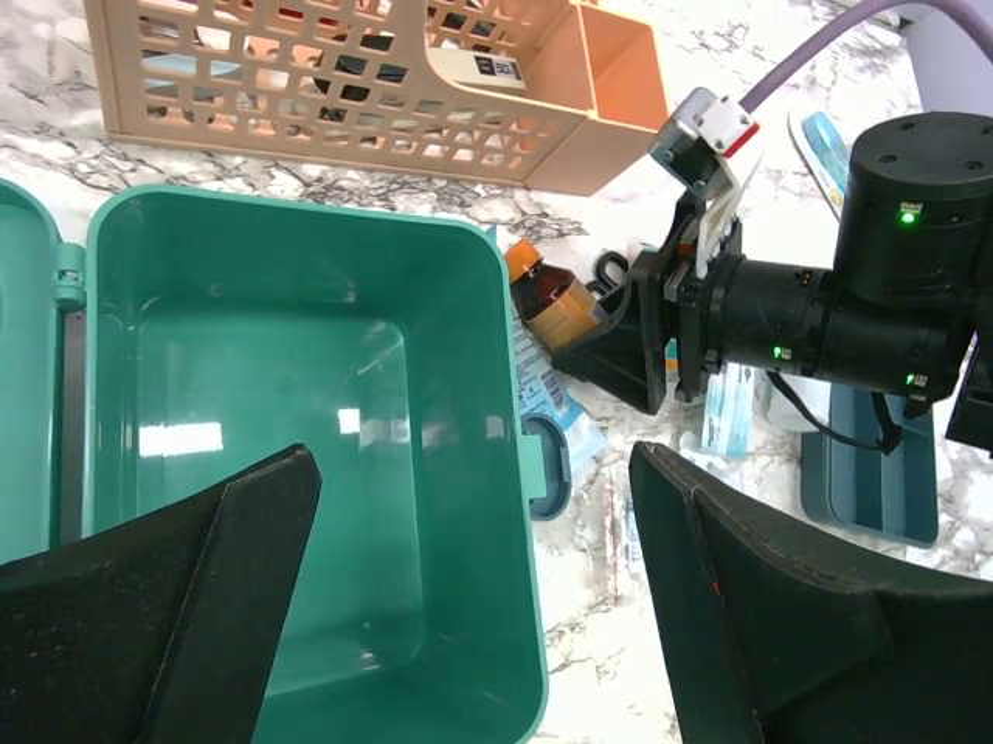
Prompt: can u tell if the lid at (33, 251) is left or right of gripper
Response: Left

Prompt: if the hand moves 4.7 centimeters straight ahead, does it still fall short of the lid at (33, 251)
Response: Yes

Prompt: What's the horizontal offset of the orange cap from the tool tip in this view in centimeters?
Response: 2.2 centimeters to the right

